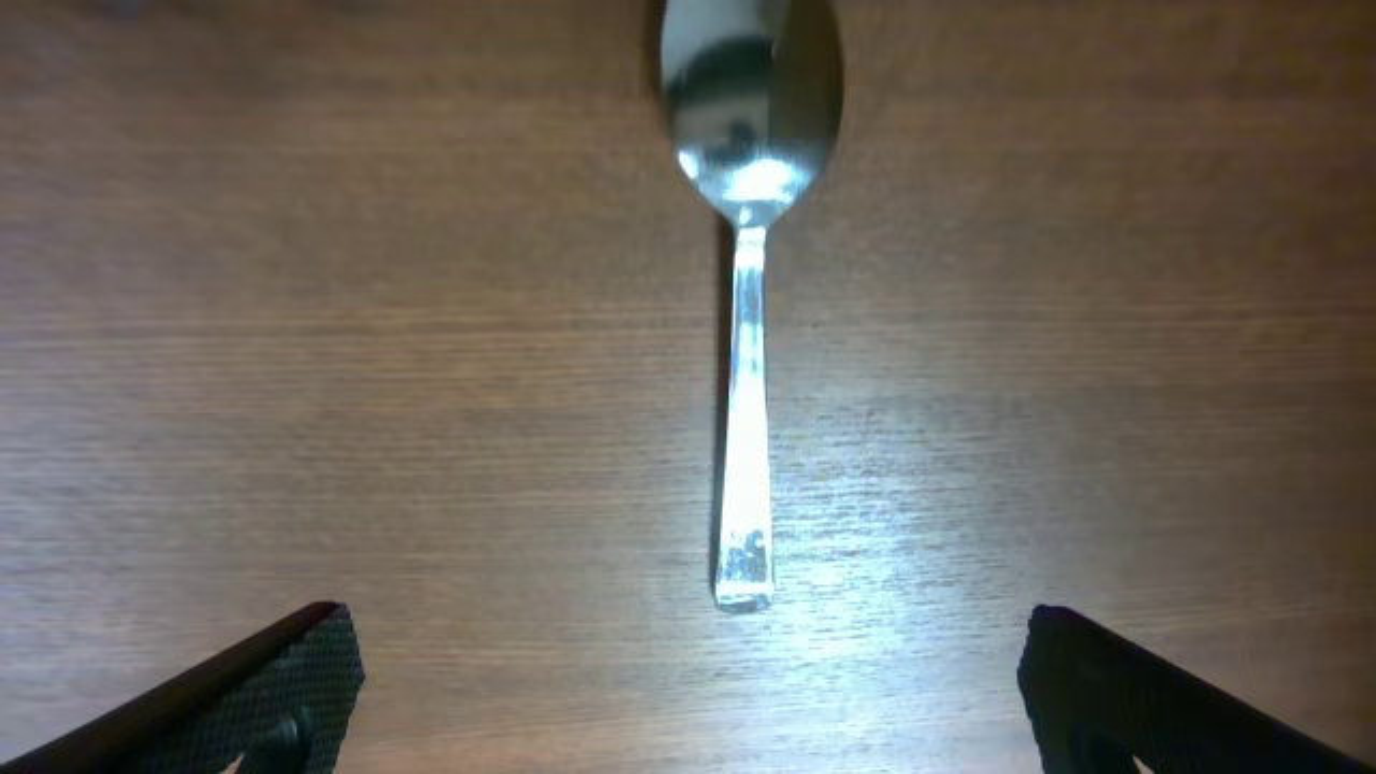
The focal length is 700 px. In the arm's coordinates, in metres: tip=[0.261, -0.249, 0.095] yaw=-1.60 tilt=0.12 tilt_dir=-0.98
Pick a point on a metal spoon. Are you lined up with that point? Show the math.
Metal spoon: pixel (747, 50)
Where the gripper would land: (646, 376)
Error right in the picture ~ 0.023 m
Error up in the picture ~ 0.082 m
Picture right, in the arm's axes = (cos(yaw), sin(yaw)) = (cos(-1.60), sin(-1.60)) = (-0.029, -1.000)
Picture up, in the arm's axes = (-sin(yaw), cos(yaw)) = (1.000, -0.029)
Move = error right * picture right + error up * picture up = 0.023 * (-0.029, -1.000) + 0.082 * (1.000, -0.029) = (0.081, -0.025) m
Goal = tip + move = (0.261, -0.249) + (0.081, -0.025) = (0.342, -0.274) m
Distance to move = sqrt(0.081**2 + (-0.025)**2) = 0.085 m
Lined up (within 0.02 m)? 0.085 >= 0.02, so no
